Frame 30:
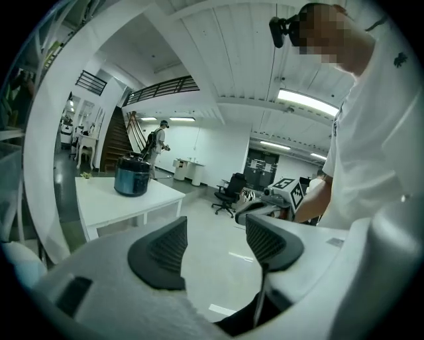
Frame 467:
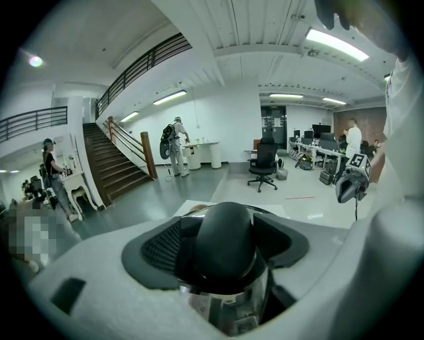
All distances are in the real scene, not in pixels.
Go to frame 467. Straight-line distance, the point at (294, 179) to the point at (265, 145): 4.0 feet.
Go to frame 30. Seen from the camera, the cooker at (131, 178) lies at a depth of 1.7 feet.
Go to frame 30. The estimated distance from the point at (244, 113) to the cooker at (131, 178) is 10.4 feet.
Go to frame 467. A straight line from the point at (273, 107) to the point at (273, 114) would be 1.3 feet long.
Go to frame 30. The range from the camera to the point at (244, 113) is 9.1 feet.
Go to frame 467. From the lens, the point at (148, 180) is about 8.0 feet away.
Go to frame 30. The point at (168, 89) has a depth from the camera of 10.1 feet.
